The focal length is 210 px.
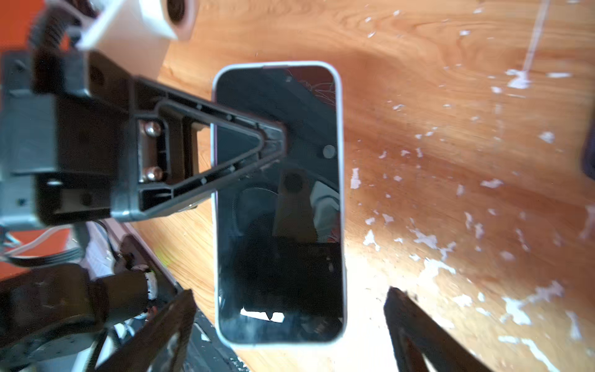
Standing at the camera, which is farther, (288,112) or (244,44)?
(244,44)

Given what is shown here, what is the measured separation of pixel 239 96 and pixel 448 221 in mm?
183

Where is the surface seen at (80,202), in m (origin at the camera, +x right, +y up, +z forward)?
(-0.091, -0.009, 0.090)

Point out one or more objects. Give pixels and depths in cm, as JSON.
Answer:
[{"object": "phone", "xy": [279, 258], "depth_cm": 11.7}]

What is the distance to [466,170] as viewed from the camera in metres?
0.169

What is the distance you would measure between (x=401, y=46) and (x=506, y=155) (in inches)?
4.97

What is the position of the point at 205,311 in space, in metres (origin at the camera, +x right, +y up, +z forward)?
(-0.111, -0.160, 0.272)

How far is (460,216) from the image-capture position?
6.57 inches

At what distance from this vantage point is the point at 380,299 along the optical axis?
0.607 ft

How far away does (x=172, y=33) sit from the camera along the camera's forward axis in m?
0.132

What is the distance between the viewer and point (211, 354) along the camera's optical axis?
0.259 metres

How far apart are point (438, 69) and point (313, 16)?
0.154 meters

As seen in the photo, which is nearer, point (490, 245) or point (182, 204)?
point (182, 204)

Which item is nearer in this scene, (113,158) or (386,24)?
(113,158)

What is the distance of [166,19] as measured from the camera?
12.0 cm

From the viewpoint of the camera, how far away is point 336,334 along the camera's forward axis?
115 millimetres

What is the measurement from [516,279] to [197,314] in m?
0.329

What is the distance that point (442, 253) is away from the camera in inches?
6.67
